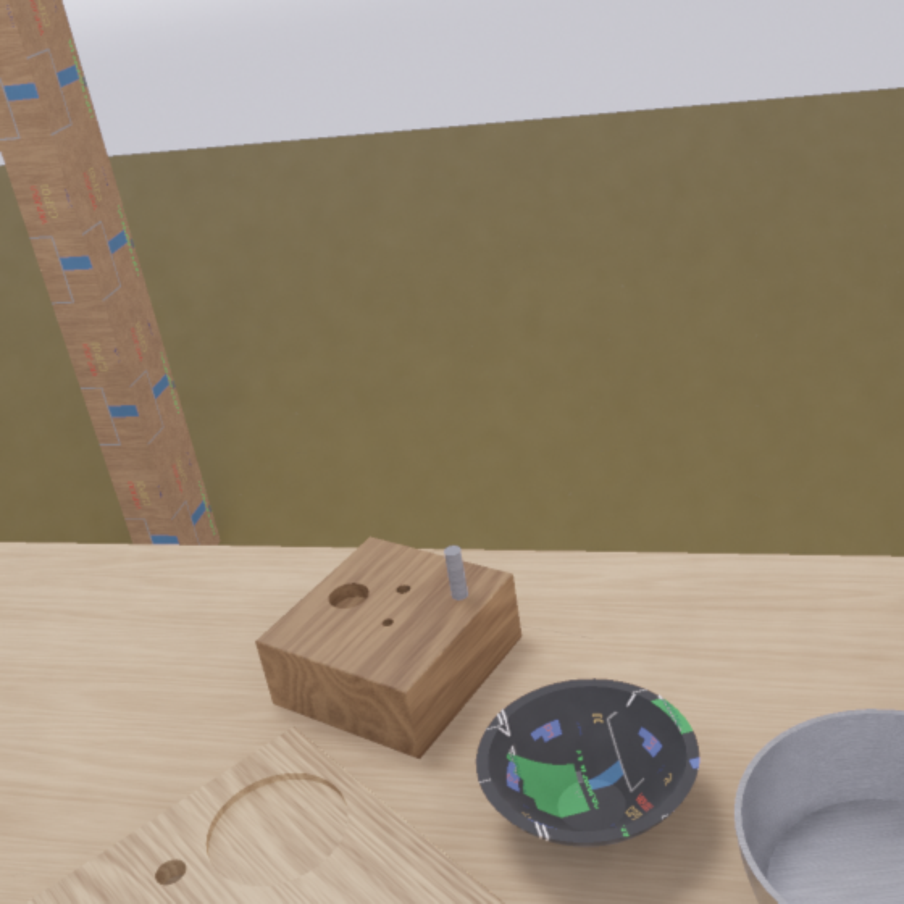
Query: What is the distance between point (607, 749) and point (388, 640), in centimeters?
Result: around 10.1 centimeters
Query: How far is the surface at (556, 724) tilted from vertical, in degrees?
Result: around 41 degrees
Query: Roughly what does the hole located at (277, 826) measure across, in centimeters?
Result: around 5.5 centimeters
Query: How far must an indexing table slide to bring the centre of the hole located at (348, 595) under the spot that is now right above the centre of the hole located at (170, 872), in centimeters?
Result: around 13.6 centimeters
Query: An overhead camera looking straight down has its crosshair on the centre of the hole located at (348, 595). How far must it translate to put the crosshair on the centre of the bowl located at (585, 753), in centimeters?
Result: around 14.0 centimeters
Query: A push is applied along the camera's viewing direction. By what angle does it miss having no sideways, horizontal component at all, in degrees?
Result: around 61 degrees
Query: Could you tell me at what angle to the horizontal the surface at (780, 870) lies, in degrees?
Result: around 0 degrees
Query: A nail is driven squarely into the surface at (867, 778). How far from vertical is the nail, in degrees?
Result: around 72 degrees
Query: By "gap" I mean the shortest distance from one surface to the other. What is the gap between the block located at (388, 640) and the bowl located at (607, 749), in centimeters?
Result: around 3.4 centimeters
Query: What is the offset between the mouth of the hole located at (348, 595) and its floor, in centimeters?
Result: around 0.8 centimeters
